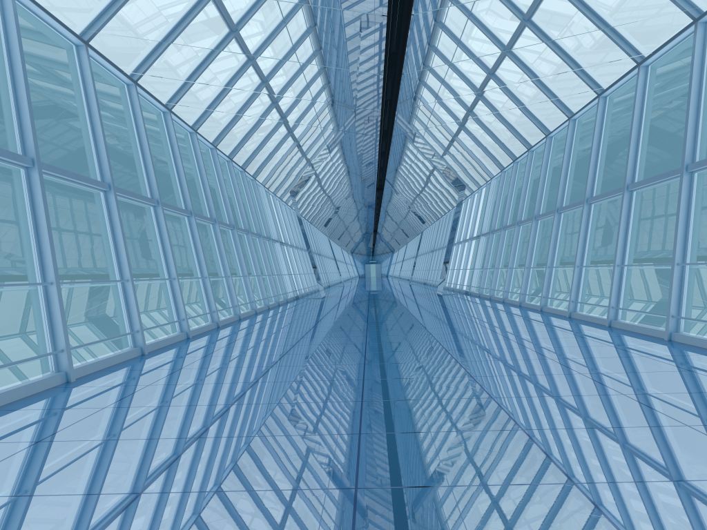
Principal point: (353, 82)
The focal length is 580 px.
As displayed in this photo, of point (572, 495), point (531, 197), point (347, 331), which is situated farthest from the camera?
point (531, 197)

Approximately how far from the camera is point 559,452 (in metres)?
3.16

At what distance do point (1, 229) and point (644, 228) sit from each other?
117 feet

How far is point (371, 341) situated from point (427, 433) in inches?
197

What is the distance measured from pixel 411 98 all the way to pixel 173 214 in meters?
20.9

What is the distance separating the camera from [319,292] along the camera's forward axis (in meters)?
23.5

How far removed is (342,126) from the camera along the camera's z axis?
11590mm

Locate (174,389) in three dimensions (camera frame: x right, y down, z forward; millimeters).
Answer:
(-1610, 2756, 5251)

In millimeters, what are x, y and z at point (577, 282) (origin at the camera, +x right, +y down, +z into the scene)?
(4438, 3957, 11579)

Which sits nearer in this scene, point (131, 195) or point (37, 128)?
point (131, 195)

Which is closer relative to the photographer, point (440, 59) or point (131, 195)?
point (440, 59)

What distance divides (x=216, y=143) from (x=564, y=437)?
1362 centimetres

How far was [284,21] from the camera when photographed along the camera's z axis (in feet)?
22.5

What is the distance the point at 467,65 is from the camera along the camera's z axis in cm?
841

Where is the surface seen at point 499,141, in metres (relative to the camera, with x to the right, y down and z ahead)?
(3.89, 1.57, 15.59)

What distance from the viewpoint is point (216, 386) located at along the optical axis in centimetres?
535

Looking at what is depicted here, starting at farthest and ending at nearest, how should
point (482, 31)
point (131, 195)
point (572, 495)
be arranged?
point (131, 195) > point (482, 31) > point (572, 495)

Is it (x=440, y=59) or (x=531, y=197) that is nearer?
(x=440, y=59)

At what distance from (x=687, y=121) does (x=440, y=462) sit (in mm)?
7096

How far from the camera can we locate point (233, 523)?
2377 millimetres

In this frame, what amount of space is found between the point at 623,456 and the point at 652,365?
3214mm

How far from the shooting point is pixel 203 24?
7.43m

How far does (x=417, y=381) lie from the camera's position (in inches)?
207
